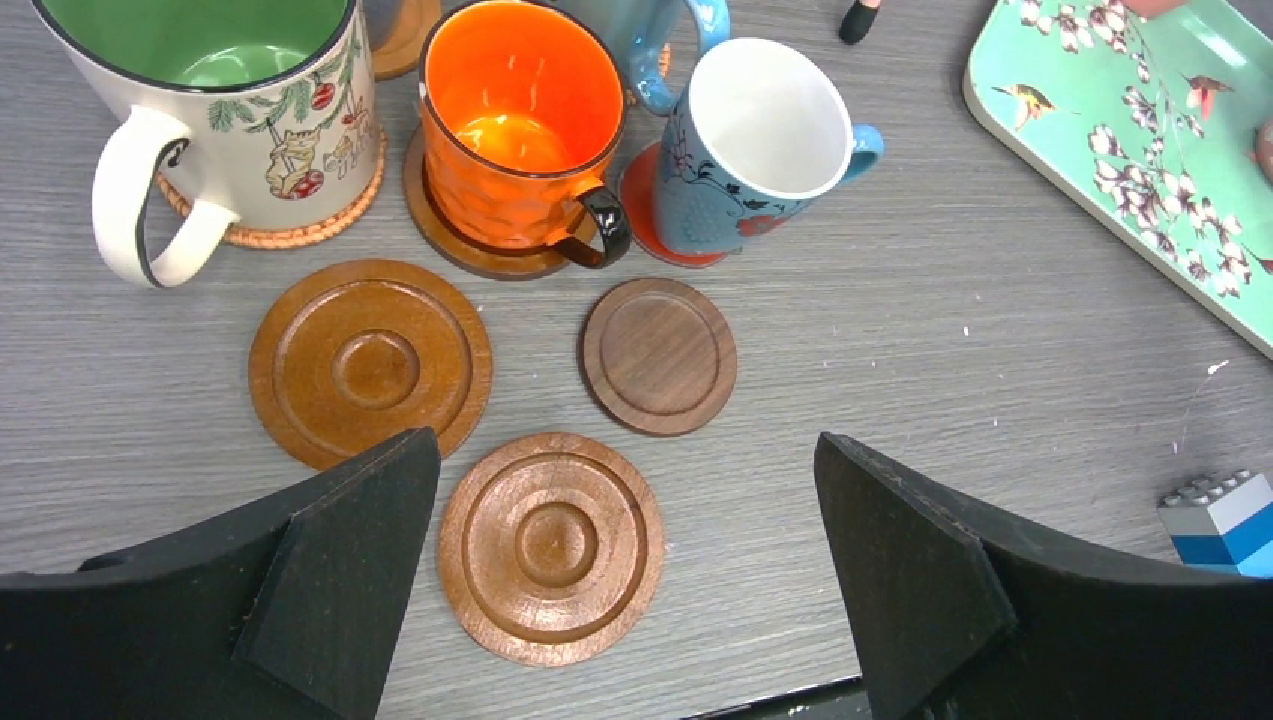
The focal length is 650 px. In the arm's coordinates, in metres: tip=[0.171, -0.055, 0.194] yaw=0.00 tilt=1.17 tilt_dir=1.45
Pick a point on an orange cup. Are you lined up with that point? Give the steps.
Orange cup: pixel (523, 101)
Going straight down, the gripper lands at: (526, 496)
Offset right in the picture ≈ -0.015 m
Offset up in the picture ≈ 0.199 m
Picture right, in the arm's axes = (cos(yaw), sin(yaw)) = (cos(0.00), sin(0.00)) = (1.000, 0.000)
Picture up, in the arm's axes = (-sin(yaw), cos(yaw)) = (0.000, 1.000)
Move = offset right * picture right + offset up * picture up = -0.015 * (1.000, 0.000) + 0.199 * (0.000, 1.000) = (-0.015, 0.199) m
Target = tip + move = (0.171, -0.055) + (-0.015, 0.199) = (0.156, 0.144) m
Distance to move = sqrt((-0.015)^2 + 0.199^2) = 0.200 m
Lined up (within 0.02 m)? 0.200 >= 0.02, so no
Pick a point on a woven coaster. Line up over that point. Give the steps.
Woven coaster: pixel (249, 239)
Going straight down, the gripper lands at: (526, 496)
Offset right in the picture ≈ -0.138 m
Offset up in the picture ≈ 0.118 m
Picture right, in the arm's axes = (cos(yaw), sin(yaw)) = (cos(0.00), sin(0.00)) = (1.000, 0.000)
Picture up, in the arm's axes = (-sin(yaw), cos(yaw)) = (0.000, 1.000)
Move = offset right * picture right + offset up * picture up = -0.138 * (1.000, 0.000) + 0.118 * (0.000, 1.000) = (-0.138, 0.118) m
Target = tip + move = (0.171, -0.055) + (-0.138, 0.118) = (0.033, 0.063) m
Distance to move = sqrt((-0.138)^2 + 0.118^2) = 0.182 m
Lined up to begin with (within 0.02 m)? 0.182 >= 0.02, so no
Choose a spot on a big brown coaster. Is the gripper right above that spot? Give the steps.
Big brown coaster: pixel (368, 360)
Going straight down, the gripper lands at: (526, 496)
Offset right in the picture ≈ -0.078 m
Offset up in the picture ≈ 0.062 m
Picture right, in the arm's axes = (cos(yaw), sin(yaw)) = (cos(0.00), sin(0.00)) = (1.000, 0.000)
Picture up, in the arm's axes = (-sin(yaw), cos(yaw)) = (0.000, 1.000)
Move = offset right * picture right + offset up * picture up = -0.078 * (1.000, 0.000) + 0.062 * (0.000, 1.000) = (-0.078, 0.062) m
Target = tip + move = (0.171, -0.055) + (-0.078, 0.062) = (0.093, 0.007) m
Distance to move = sqrt((-0.078)^2 + 0.062^2) = 0.100 m
Lined up (within 0.02 m)? 0.100 >= 0.02, so no
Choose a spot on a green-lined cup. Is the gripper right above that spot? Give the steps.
Green-lined cup: pixel (279, 123)
Going straight down, the gripper lands at: (526, 496)
Offset right in the picture ≈ -0.108 m
Offset up in the picture ≈ 0.127 m
Picture right, in the arm's axes = (cos(yaw), sin(yaw)) = (cos(0.00), sin(0.00)) = (1.000, 0.000)
Picture up, in the arm's axes = (-sin(yaw), cos(yaw)) = (0.000, 1.000)
Move = offset right * picture right + offset up * picture up = -0.108 * (1.000, 0.000) + 0.127 * (0.000, 1.000) = (-0.108, 0.127) m
Target = tip + move = (0.171, -0.055) + (-0.108, 0.127) = (0.063, 0.072) m
Distance to move = sqrt((-0.108)^2 + 0.127^2) = 0.167 m
Lined up (within 0.02 m)? 0.167 >= 0.02, so no
